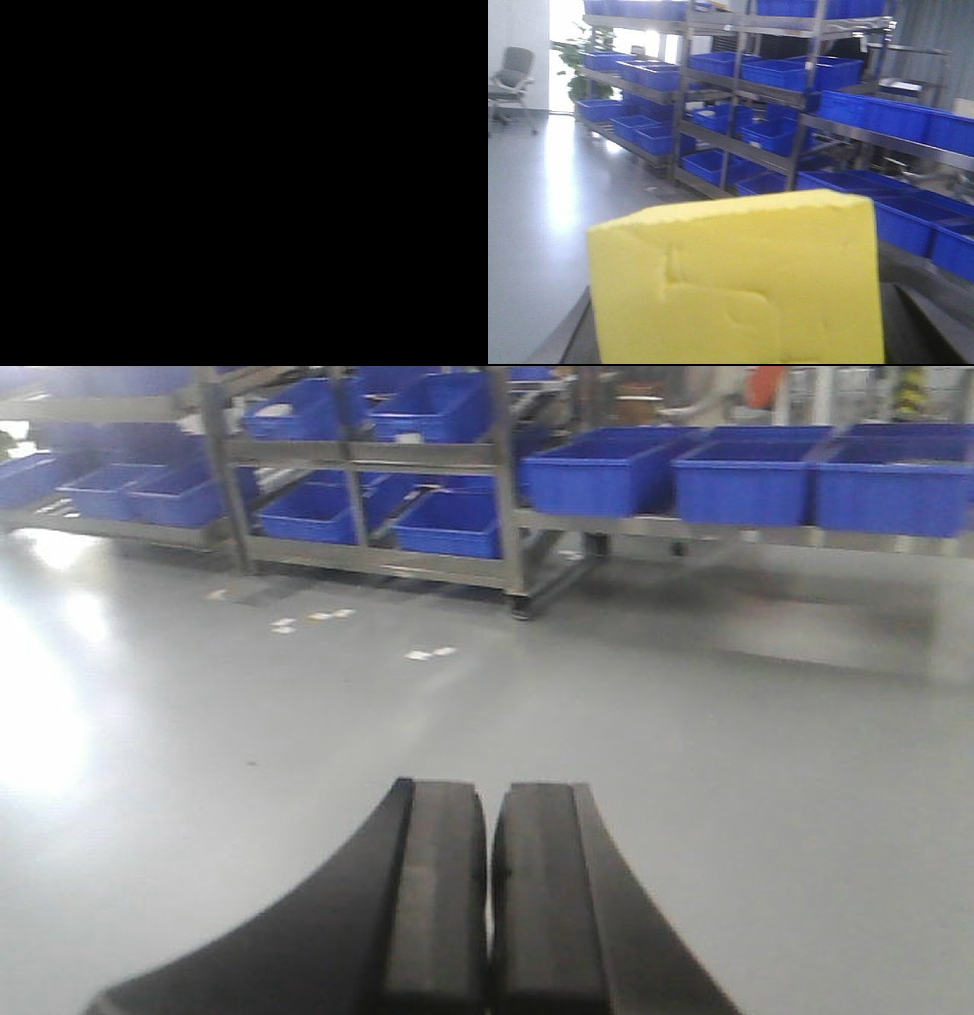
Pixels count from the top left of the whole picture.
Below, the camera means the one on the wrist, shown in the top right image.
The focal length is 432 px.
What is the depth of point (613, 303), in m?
0.076
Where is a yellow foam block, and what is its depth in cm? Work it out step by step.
Pixel: (737, 297)
Edges: (595, 322), (879, 302)
Apparent span = √((879 − 595)² + (322 − 302)²) = 285 px
Actual span ≈ 5.3 cm
Distance from the camera = focal length × actual span / apparent span = 432 × 5.3 / 285 = 8.0 cm
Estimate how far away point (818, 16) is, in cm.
231.8
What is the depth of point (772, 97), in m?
2.722
